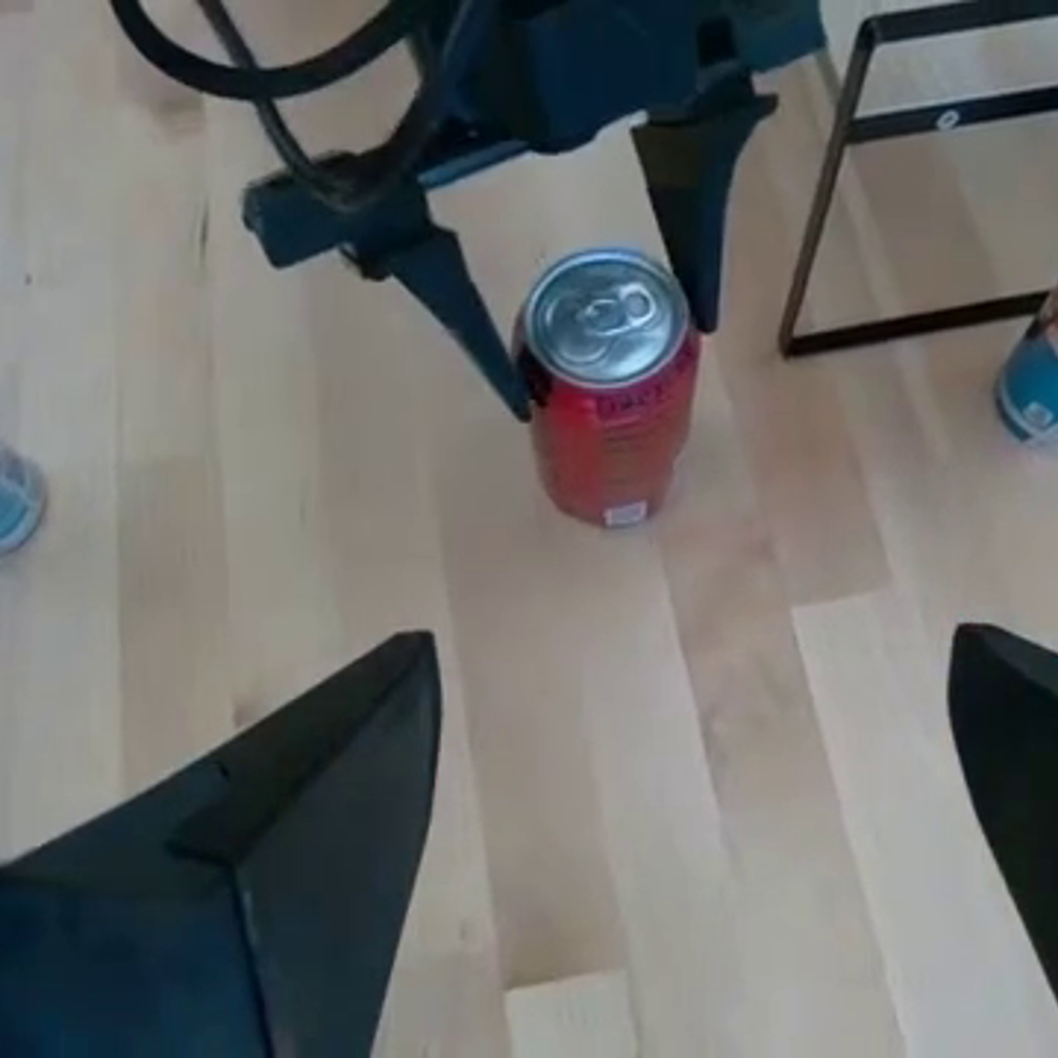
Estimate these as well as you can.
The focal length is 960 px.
Can I get the width of the red can (centimeters)? A rough figure will do. Leave out the unit.
6
